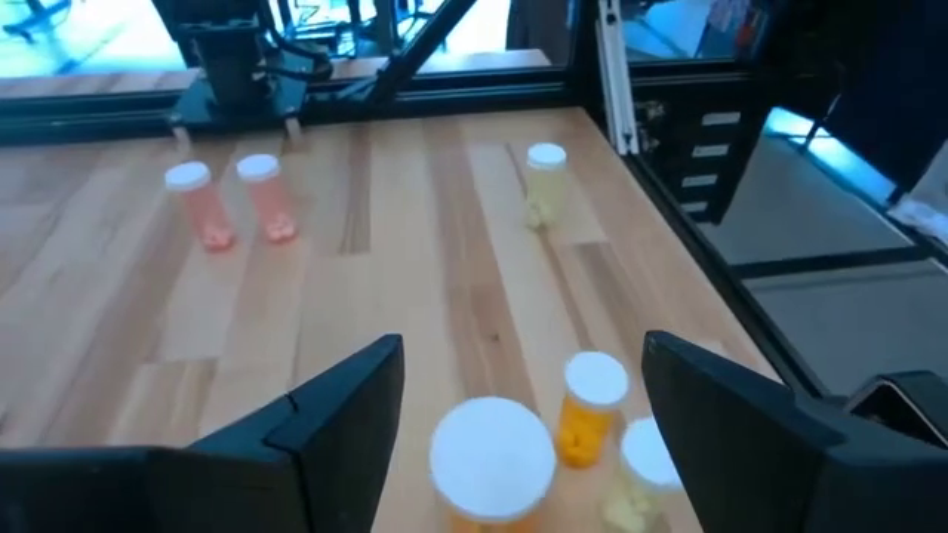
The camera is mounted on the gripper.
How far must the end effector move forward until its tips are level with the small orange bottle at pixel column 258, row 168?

around 0.232 m

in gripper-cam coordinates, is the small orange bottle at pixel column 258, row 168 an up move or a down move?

up

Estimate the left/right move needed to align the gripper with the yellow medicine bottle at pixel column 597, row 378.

right: 0.039 m

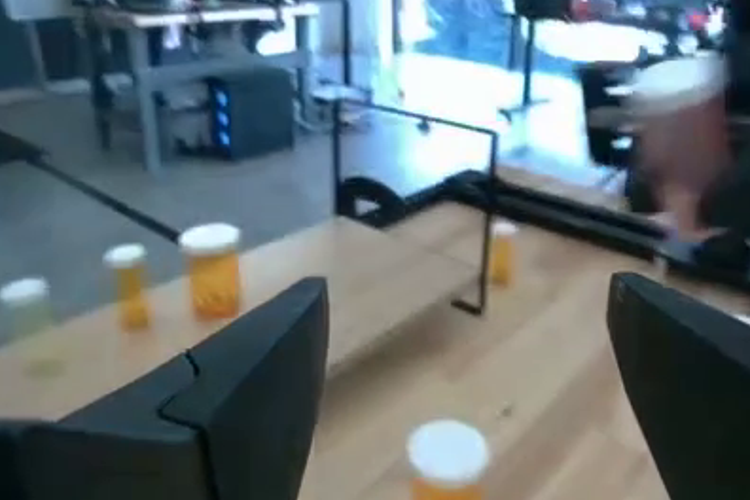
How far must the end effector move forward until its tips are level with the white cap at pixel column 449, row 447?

around 0.176 m

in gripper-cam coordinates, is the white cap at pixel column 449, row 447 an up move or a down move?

down

